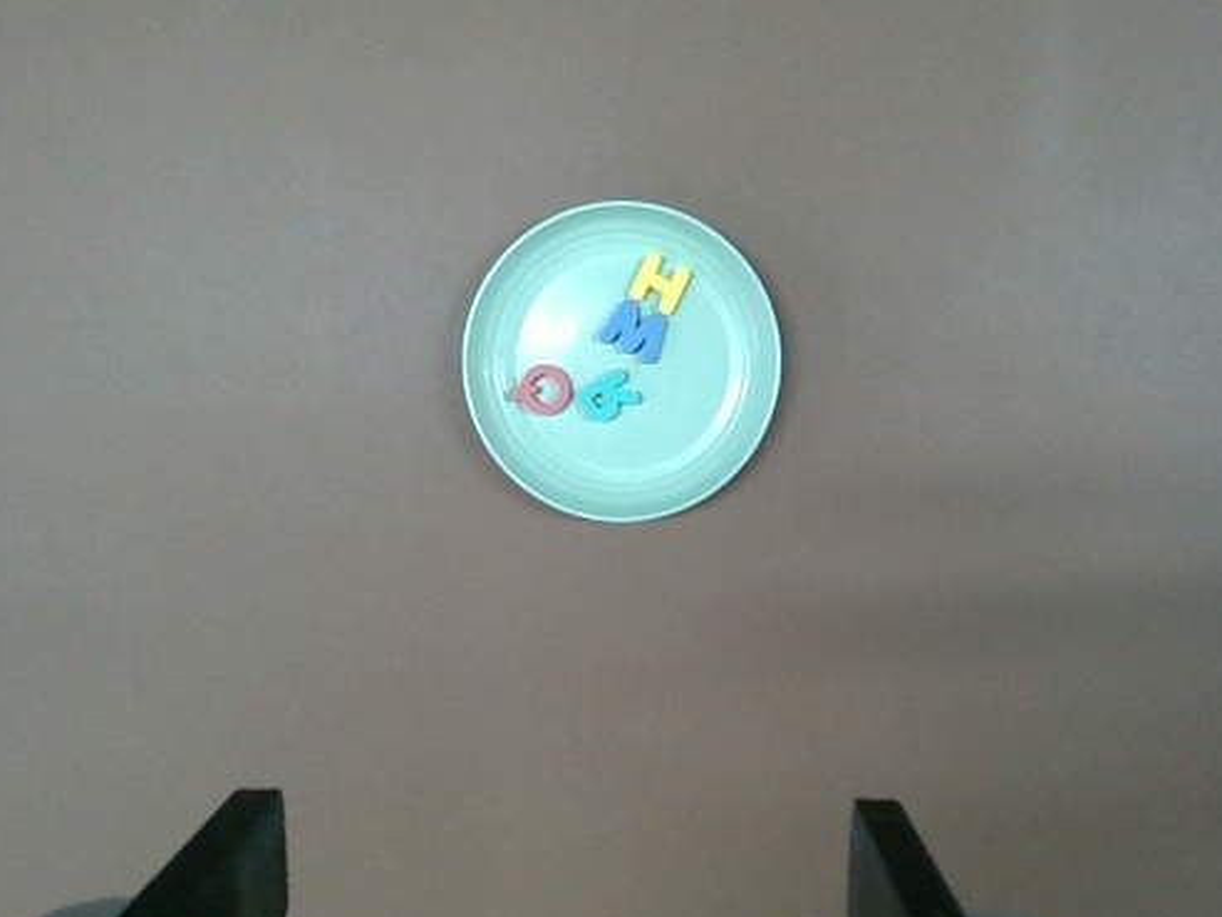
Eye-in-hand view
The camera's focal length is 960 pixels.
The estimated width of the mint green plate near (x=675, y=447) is 0.199 m.
